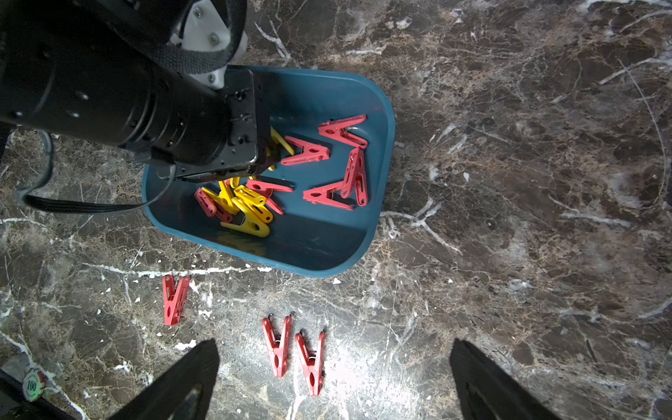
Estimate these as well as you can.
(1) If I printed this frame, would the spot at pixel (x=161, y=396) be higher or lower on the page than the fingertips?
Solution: lower
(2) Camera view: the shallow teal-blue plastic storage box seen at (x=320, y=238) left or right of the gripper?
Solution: left
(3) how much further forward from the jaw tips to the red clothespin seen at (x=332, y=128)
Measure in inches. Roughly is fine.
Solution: 8 inches
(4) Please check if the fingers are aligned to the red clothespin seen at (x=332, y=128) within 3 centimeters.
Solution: no
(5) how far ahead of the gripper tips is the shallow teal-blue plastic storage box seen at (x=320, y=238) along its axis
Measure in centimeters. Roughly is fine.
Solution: 16 centimeters
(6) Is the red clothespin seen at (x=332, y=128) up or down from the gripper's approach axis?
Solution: up
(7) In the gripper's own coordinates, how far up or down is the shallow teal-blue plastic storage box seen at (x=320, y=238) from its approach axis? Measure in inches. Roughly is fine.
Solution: 2 inches down
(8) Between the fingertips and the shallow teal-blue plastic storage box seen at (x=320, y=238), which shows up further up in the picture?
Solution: the shallow teal-blue plastic storage box seen at (x=320, y=238)
